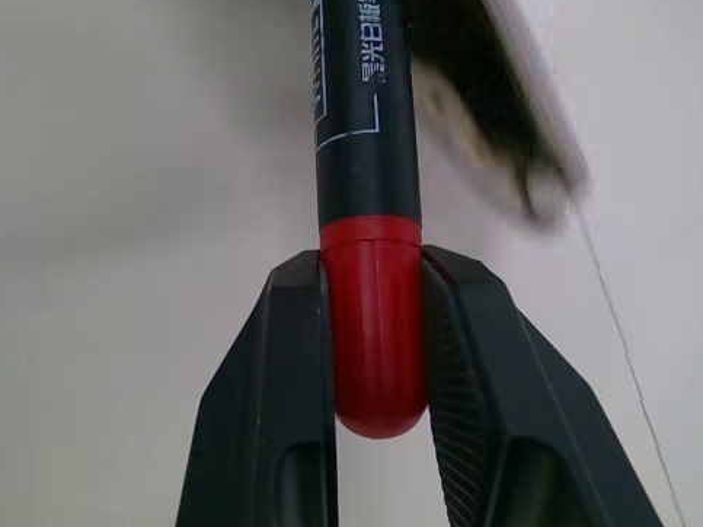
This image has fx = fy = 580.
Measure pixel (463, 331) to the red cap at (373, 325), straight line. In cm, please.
My estimate is 1.8 cm.
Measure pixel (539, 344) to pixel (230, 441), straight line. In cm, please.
My estimate is 3.8 cm.
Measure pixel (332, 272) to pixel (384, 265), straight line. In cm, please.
My estimate is 0.8 cm.
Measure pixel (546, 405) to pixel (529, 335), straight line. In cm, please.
My estimate is 1.0 cm.
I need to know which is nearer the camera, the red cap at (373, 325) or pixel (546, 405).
Pixel (546, 405) is nearer the lens.
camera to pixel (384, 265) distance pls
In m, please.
Looks like 0.090 m.
